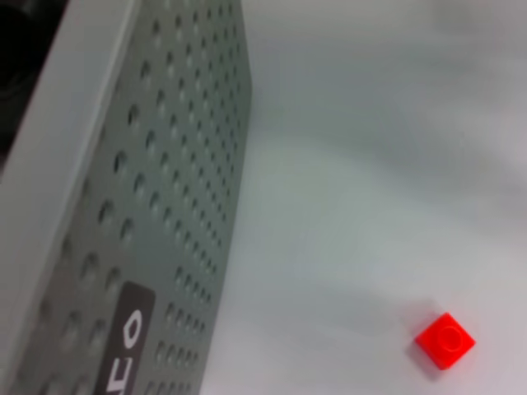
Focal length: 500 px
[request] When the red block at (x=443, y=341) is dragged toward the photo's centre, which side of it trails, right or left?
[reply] right
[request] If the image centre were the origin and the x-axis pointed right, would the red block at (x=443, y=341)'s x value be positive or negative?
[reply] positive
